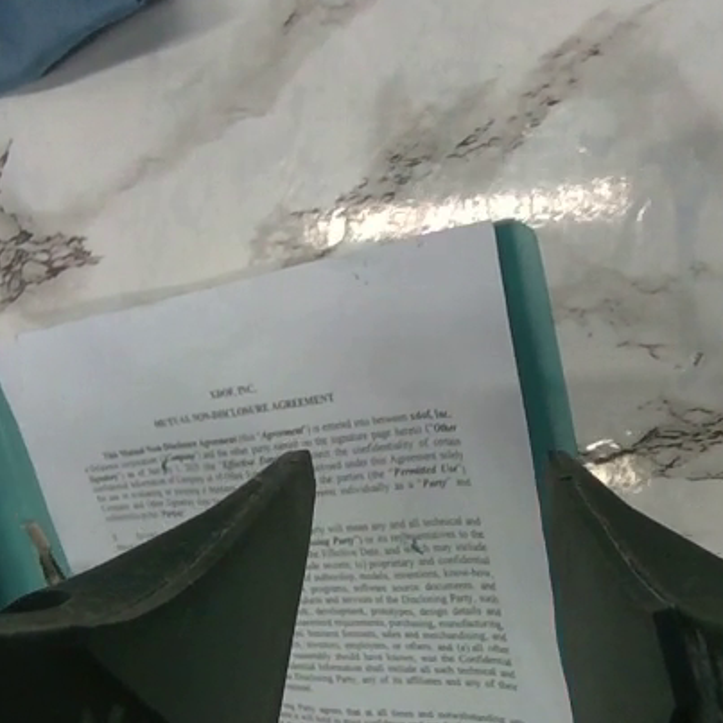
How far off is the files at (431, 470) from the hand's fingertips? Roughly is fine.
3 in.
